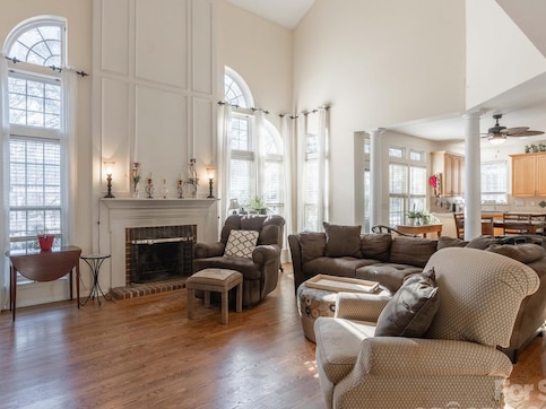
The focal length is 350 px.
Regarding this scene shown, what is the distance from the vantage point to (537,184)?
7.95 m

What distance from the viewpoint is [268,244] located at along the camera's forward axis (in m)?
4.64

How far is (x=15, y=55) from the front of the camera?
391 centimetres

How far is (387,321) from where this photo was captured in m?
1.77

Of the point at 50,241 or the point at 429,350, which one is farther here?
the point at 50,241

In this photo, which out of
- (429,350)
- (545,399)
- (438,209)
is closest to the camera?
(429,350)

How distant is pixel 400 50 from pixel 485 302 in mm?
4562

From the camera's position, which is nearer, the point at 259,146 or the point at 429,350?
the point at 429,350

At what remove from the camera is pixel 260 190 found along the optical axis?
6.24 meters

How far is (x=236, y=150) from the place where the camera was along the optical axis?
6108mm

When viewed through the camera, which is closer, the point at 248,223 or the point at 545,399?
the point at 545,399

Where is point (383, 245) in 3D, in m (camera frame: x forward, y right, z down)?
(4.42, 1.37, 0.52)

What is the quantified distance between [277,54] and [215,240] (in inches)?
150

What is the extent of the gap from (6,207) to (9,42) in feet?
6.34

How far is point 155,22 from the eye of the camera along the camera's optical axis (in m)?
4.91

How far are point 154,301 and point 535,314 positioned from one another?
12.4 feet

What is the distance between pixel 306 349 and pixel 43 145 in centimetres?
383

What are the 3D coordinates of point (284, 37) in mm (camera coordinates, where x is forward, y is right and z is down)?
(6857, 206, -3288)

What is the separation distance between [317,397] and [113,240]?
3.42 meters

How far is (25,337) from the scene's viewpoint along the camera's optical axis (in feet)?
9.85

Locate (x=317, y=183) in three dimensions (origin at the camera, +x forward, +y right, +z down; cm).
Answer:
(638, 79, -38)

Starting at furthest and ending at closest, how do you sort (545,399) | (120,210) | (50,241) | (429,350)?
(120,210), (50,241), (545,399), (429,350)

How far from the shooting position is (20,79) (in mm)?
3951
